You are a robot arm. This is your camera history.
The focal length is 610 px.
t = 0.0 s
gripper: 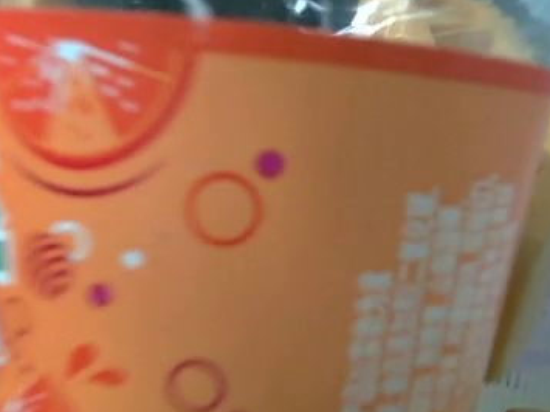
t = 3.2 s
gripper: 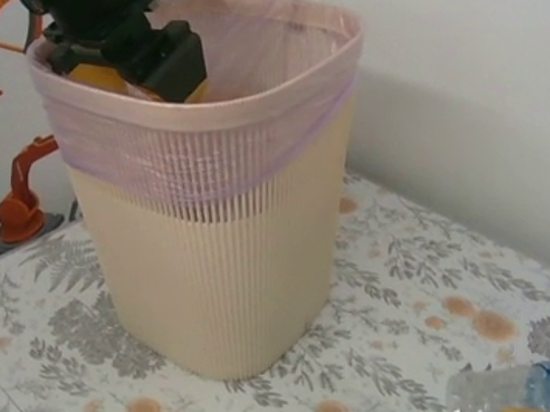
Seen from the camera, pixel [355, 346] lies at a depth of 62.0cm.
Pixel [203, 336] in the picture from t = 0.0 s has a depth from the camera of 5.0cm.
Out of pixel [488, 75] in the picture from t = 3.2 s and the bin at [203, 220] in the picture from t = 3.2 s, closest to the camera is the bin at [203, 220] in the picture from t = 3.2 s.
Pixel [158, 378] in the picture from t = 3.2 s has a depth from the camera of 58.9cm.
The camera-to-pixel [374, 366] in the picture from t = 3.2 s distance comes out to 59.8cm.
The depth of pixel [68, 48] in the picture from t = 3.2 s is 46.0cm.
